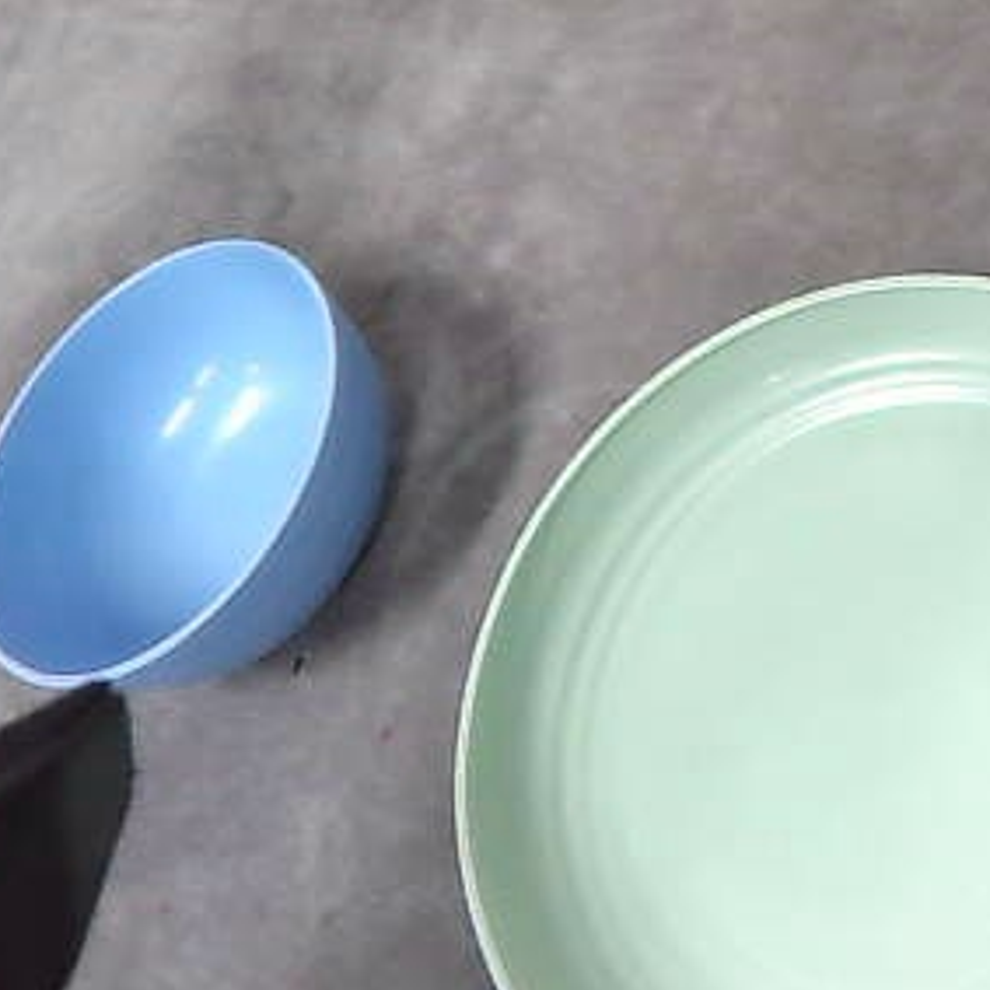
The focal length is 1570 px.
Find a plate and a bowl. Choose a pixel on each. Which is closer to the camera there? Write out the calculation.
Plate: pixel (890, 722), depth ≈ 35.2 cm
Bowl: pixel (173, 470), depth ≈ 50.4 cm
Comparison: 35.2 < 50.4
Closer to the camera: plate
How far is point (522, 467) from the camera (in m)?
0.449
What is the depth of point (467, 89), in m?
0.541
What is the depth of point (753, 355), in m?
0.395
